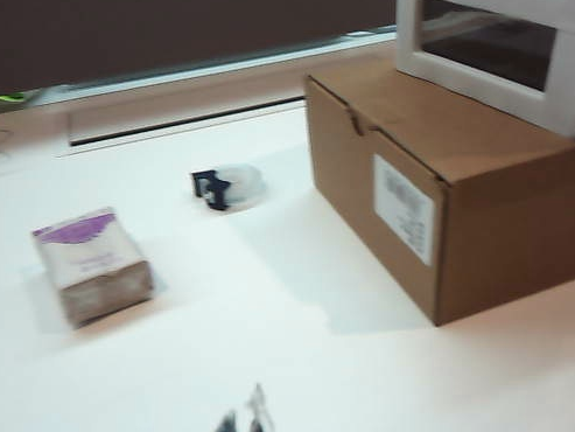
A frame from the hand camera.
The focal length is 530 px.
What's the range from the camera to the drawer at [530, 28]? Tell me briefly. 278 mm.
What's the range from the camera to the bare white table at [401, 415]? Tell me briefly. 250 mm.
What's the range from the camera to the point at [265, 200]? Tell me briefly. 421 mm.
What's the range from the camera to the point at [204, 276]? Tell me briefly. 349 mm.
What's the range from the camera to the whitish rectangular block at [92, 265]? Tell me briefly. 321 mm.
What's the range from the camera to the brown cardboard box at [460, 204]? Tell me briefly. 255 mm.
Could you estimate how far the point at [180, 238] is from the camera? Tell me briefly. Estimated at 387 mm.
